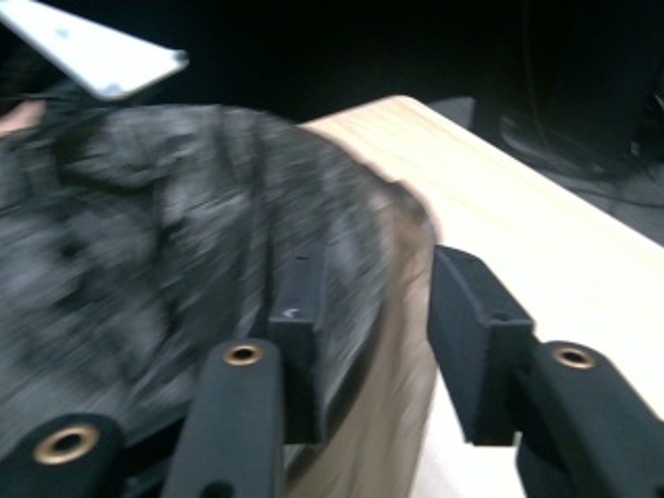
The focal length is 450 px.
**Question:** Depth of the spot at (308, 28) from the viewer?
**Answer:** Roughly 121 cm

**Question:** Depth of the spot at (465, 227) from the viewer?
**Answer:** Roughly 46 cm

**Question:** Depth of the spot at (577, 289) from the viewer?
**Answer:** Roughly 39 cm

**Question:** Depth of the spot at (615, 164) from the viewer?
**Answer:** Roughly 154 cm

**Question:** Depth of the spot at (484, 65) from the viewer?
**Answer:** Roughly 156 cm

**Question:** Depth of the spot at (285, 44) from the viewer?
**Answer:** Roughly 121 cm

